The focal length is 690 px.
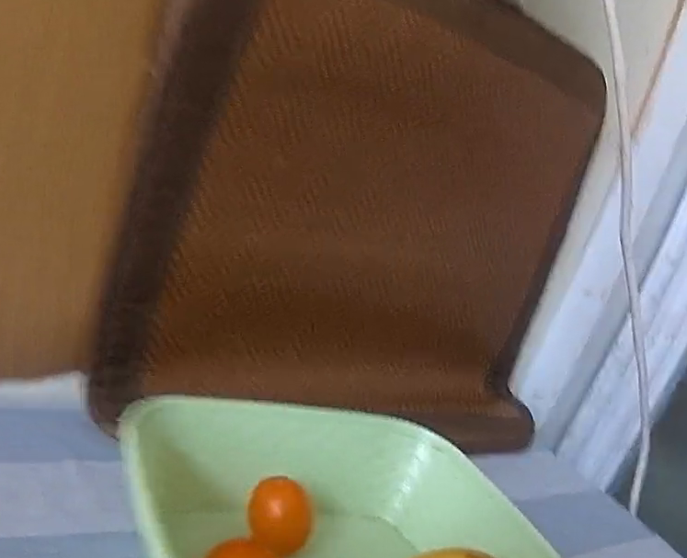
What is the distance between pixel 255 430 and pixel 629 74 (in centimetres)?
47.3

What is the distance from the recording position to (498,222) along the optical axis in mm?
513

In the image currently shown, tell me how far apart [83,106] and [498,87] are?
26.5 cm

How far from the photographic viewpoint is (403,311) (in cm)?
49.3

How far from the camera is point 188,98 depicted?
0.335 meters

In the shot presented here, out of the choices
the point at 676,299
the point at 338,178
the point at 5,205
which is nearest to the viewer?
the point at 5,205

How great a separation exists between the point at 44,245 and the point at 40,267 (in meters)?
0.012

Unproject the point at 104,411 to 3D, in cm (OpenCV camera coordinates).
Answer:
(-13.5, 7.2, 36.6)

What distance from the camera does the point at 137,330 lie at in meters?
0.381

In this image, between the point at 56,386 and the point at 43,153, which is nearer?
the point at 43,153

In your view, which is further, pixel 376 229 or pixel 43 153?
pixel 376 229

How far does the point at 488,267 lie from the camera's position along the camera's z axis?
1.741 ft

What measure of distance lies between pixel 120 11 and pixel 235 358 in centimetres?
22.2

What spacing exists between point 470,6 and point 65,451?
1.140ft

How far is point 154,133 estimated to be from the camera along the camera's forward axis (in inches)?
13.26

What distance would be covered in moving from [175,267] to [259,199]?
0.061 metres

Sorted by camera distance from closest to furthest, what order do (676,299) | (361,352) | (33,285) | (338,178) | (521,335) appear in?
1. (33,285)
2. (338,178)
3. (361,352)
4. (676,299)
5. (521,335)

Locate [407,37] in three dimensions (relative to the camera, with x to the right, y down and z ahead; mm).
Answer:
(39, -143, 384)

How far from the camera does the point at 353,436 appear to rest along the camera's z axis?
0.334 m

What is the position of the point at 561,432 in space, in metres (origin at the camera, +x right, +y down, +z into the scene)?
(0.221, 0.145, 0.653)

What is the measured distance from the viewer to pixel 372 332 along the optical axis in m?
0.483

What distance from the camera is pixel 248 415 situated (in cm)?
30.8

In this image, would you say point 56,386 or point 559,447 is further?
point 559,447
